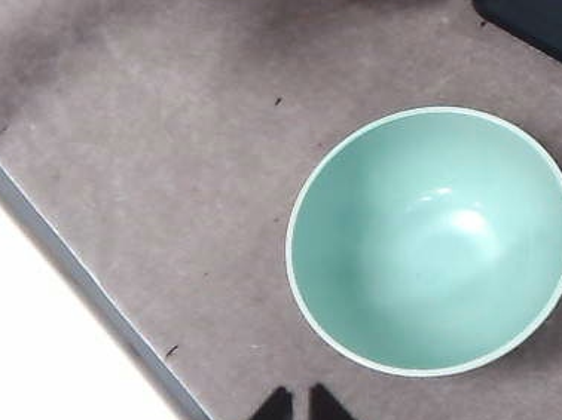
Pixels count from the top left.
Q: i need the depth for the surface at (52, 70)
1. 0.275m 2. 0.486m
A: 2. 0.486m
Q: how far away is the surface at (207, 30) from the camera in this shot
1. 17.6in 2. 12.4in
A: 1. 17.6in
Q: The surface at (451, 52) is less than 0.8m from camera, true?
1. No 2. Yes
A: 2. Yes
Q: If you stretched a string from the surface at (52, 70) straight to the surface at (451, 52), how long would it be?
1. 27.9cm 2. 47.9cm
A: 1. 27.9cm
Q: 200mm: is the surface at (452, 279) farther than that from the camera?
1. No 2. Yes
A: 2. Yes
